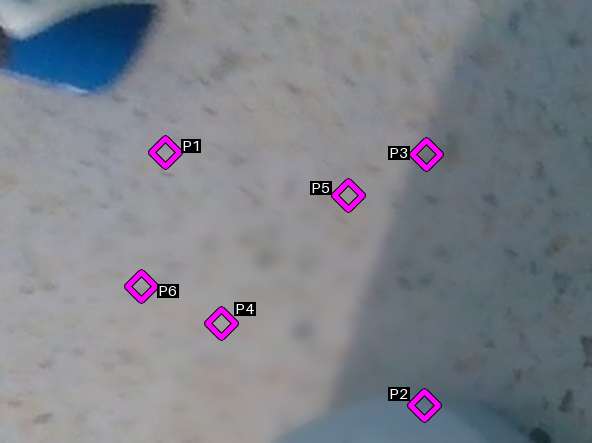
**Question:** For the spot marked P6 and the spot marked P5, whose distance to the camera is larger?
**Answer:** Farther: the spot marked P6

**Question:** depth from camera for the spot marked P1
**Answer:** Roughly 0.193 meters from the viewpoint.

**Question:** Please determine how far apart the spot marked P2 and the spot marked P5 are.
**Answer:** About 0.052 meters, straight-line.

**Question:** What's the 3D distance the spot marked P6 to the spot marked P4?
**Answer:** It's about 0.025 meters.

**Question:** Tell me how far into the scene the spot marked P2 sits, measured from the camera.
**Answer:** I'd say 0.118 meters.

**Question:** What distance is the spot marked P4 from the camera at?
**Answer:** Somewhere near 0.173 meters.

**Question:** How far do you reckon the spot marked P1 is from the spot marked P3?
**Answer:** Close to 0.066 meters.

